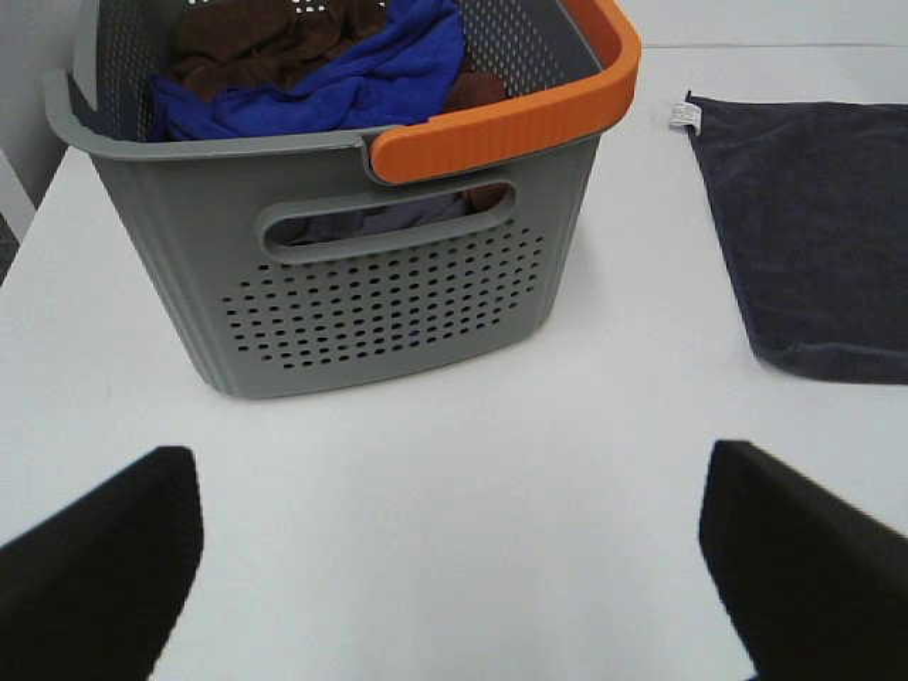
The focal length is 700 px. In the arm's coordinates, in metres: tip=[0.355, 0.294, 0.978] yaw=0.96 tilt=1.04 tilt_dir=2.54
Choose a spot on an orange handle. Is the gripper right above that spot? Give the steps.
Orange handle: at (461, 141)
Going straight down, the gripper lands: below the image
Offset right in the image ≈ 0.005 m
Offset up in the image ≈ 0.184 m
Image right, in the arm's axes = (cos(yaw), sin(yaw)) = (cos(0.96), sin(0.96)) = (0.574, 0.819)
Image up, in the arm's axes = (-sin(yaw), cos(yaw)) = (-0.819, 0.574)
Move = offset right · image right + offset up · image up = 0.005 · (0.574, 0.819) + 0.184 · (-0.819, 0.574) = (-0.148, 0.110) m
Target = tip + move = (0.355, 0.294) + (-0.148, 0.110) = (0.207, 0.404) m
Length of the move = √((-0.148)² + 0.110²) = 0.184 m
Lined up (within 0.02 m)? 0.184 ≥ 0.02, so no
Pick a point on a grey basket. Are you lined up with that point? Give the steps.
Grey basket: at (273, 319)
Going straight down, the gripper lands: below the image
Offset right in the image ≈ -0.089 m
Offset up in the image ≈ 0.169 m
Image right, in the arm's axes = (cos(yaw), sin(yaw)) = (cos(0.96), sin(0.96)) = (0.574, 0.819)
Image up, in the arm's axes = (-sin(yaw), cos(yaw)) = (-0.819, 0.574)
Move = offset right · image right + offset up · image up = -0.089 · (0.574, 0.819) + 0.169 · (-0.819, 0.574) = (-0.189, 0.024) m
Target = tip + move = (0.355, 0.294) + (-0.189, 0.024) = (0.166, 0.318) m
Length of the move = √((-0.189)² + 0.024²) = 0.191 m
Lined up (within 0.02 m)? 0.191 ≥ 0.02, so no
